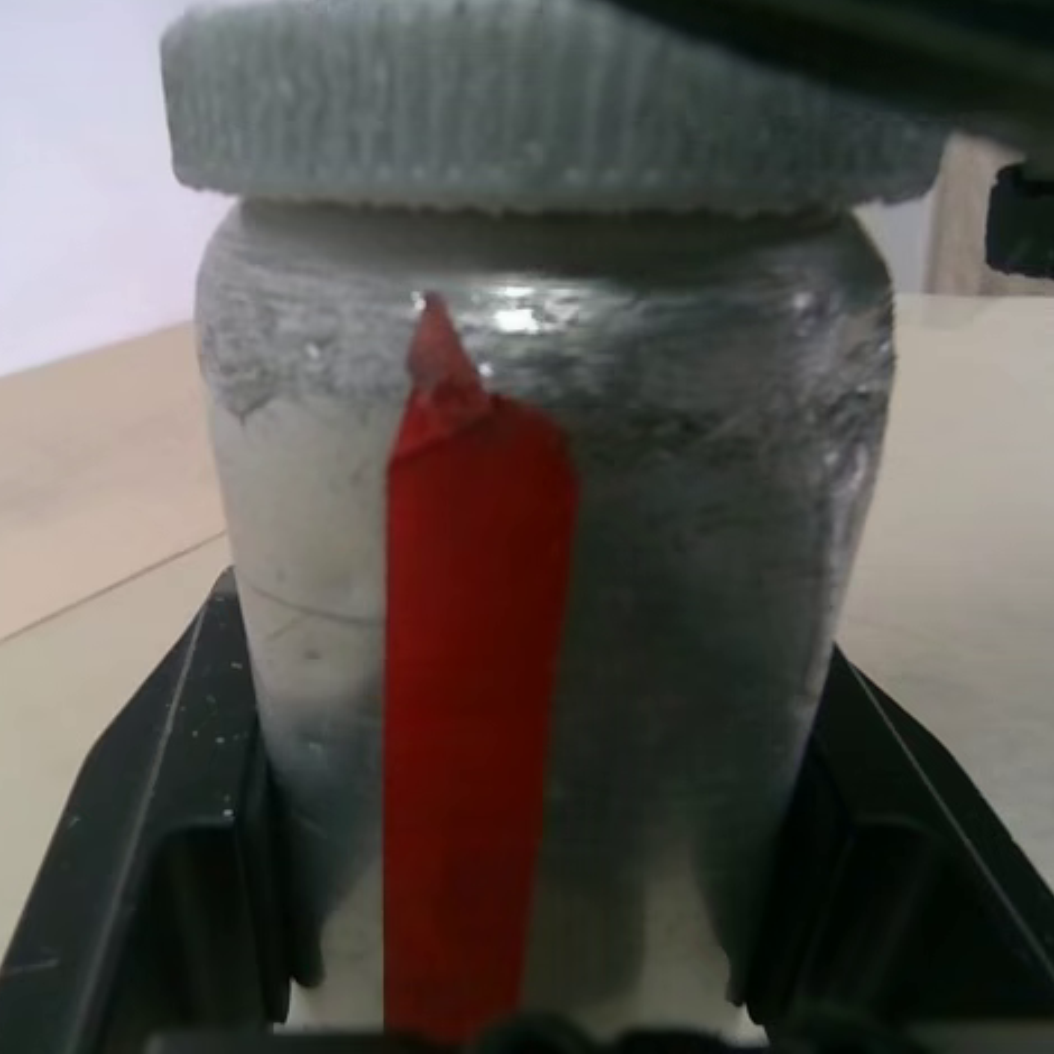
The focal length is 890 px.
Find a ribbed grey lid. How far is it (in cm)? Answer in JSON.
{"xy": [505, 95], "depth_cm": 5.0}
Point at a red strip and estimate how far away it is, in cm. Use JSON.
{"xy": [481, 476], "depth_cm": 5.7}
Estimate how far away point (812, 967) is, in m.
0.064
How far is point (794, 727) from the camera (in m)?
0.060
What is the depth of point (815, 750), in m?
0.065
